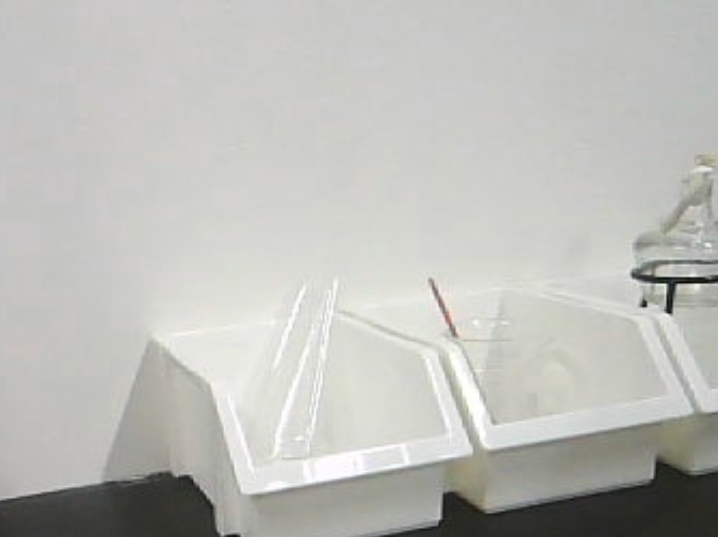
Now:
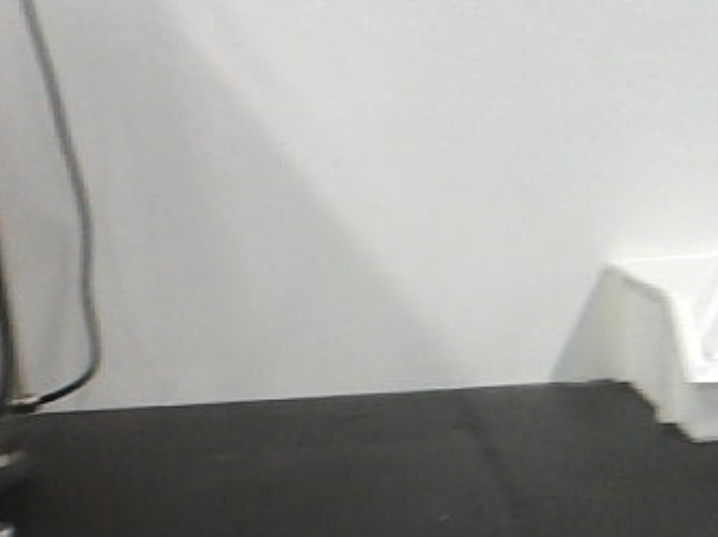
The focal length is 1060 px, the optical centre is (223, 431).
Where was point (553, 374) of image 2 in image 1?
[106, 472]
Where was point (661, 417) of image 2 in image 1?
[222, 528]
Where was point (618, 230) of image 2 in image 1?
[158, 301]
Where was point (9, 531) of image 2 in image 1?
out of view
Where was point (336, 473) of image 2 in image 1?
out of view
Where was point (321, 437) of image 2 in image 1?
out of view
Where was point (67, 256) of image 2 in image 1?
out of view
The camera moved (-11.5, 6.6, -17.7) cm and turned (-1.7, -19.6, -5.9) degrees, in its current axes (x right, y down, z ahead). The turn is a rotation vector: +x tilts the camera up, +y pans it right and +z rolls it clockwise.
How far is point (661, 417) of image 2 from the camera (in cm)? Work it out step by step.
Match in image 1: (222, 528)
Lens distortion: small
Without the rotation = (222, 528) rotated by (1.7, 19.6, 5.9) degrees = (589, 520)
Shift in y = 520 − 417 = 103 px
Pixels from centre = 520 − 431 = 89 px
Depth = (focal length × move down − pixels from centre × move ahead) ÷ shift = (1060 × 6.6 − 89 × (-17.7)) ÷ 103 = (6996 − (-1575.3)) ÷ 103 = 8571.3 ÷ 103 = 83.2 cm
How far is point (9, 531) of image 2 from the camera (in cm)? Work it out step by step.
Match in image 1: out of view, so can't triangulate
Depth ≈ 72.5 cm
